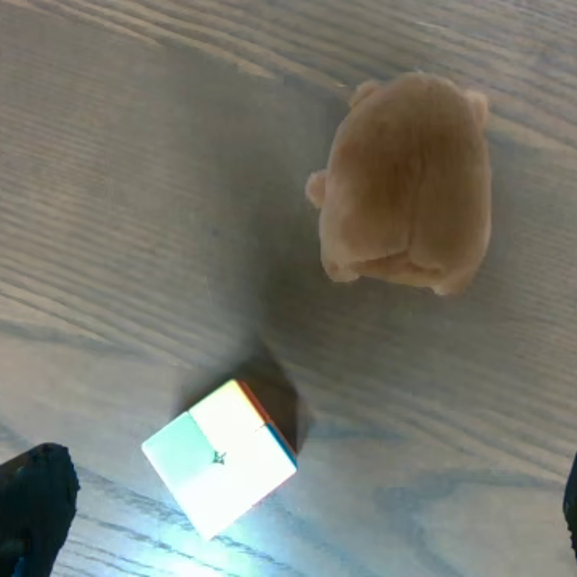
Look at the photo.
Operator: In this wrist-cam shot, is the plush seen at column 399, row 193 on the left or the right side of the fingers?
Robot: Right
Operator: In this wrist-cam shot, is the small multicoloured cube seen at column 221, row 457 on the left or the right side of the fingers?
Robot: Left
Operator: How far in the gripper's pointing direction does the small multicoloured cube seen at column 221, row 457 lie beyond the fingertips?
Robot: 9.8 cm
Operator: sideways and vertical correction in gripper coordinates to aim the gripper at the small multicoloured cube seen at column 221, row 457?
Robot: 3.9 cm to the left; 9.1 cm down
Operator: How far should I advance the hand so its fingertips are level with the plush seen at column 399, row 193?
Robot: 15.3 cm
